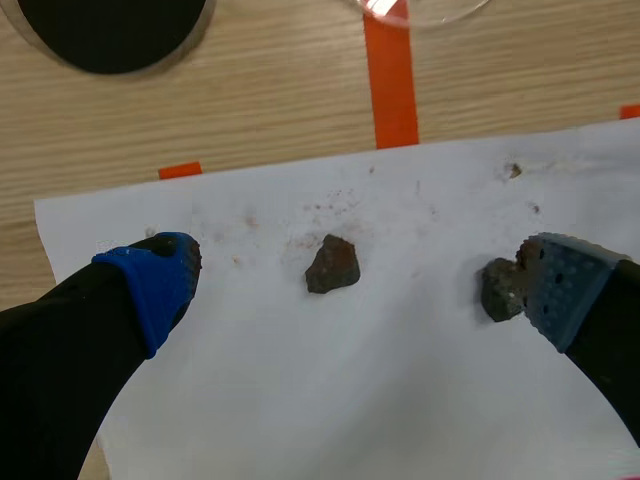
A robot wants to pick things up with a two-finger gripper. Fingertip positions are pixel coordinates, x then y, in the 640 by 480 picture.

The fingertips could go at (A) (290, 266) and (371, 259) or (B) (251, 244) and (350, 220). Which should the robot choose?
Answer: A

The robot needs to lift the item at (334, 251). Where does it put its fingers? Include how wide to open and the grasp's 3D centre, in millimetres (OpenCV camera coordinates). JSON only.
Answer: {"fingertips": [[281, 274], [378, 251]], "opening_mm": 48, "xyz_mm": [3, 8, 191]}

